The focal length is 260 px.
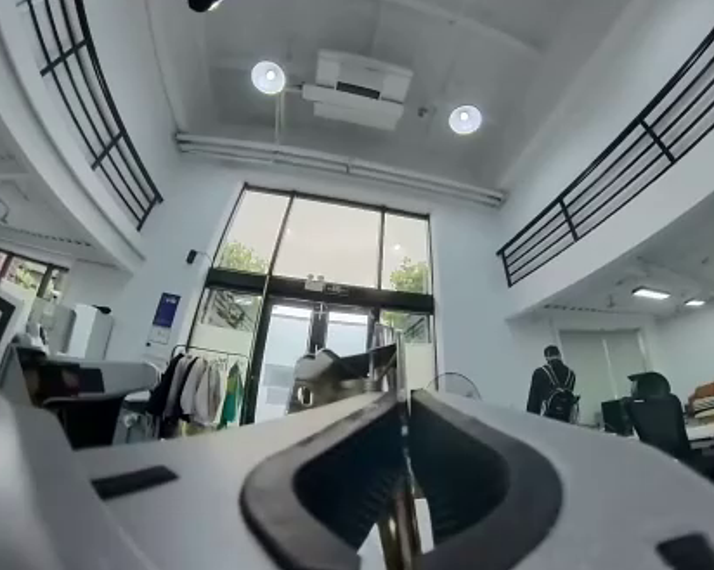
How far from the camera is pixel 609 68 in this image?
65.53 inches

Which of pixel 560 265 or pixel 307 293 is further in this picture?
pixel 307 293

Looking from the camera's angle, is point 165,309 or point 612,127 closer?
point 612,127

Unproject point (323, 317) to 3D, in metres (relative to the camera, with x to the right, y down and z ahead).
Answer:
(-0.491, 0.475, 3.787)

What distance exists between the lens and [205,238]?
3779 mm

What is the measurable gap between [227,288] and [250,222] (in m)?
1.203

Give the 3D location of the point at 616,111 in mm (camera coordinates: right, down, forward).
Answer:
(2988, -2041, 1725)

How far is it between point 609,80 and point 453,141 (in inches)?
120.06

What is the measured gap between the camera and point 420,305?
13.065ft

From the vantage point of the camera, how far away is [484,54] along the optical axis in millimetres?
2927

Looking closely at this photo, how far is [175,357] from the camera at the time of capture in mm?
2936

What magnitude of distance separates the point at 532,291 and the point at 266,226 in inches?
169.59

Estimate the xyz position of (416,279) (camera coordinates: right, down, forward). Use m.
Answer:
(0.991, -0.082, 4.247)

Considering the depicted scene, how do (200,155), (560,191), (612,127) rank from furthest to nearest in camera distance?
1. (200,155)
2. (560,191)
3. (612,127)

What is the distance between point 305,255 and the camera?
418.9 centimetres

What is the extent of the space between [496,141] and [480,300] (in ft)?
10.775

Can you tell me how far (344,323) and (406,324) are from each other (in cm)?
95.8

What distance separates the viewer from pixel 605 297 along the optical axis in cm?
322.6

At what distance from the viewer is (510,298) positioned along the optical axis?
12.064 feet

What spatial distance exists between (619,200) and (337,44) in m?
4.651

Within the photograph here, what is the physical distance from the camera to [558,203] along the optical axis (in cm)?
279.4

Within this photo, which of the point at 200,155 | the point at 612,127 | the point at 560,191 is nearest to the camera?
the point at 612,127

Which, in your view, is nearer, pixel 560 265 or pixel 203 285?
pixel 560 265
